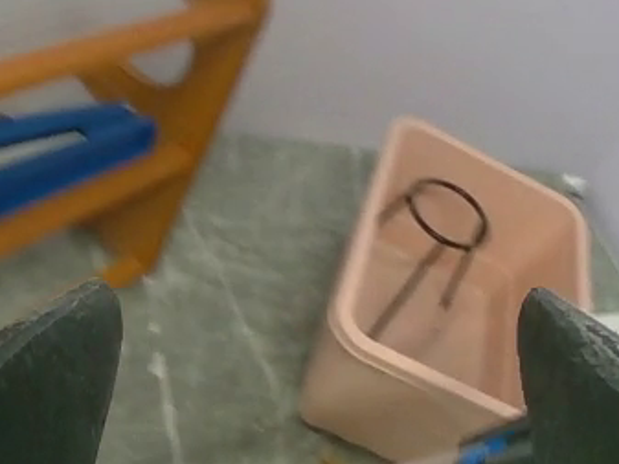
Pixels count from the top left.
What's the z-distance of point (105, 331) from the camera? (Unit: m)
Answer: ~0.140 m
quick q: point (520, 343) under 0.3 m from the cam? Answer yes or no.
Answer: yes
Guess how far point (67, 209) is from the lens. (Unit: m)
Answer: ~0.504 m
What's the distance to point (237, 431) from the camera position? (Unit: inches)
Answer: ~24.9 in
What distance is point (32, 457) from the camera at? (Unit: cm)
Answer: ~11.0 cm
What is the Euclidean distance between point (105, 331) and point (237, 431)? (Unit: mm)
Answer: ~512 mm
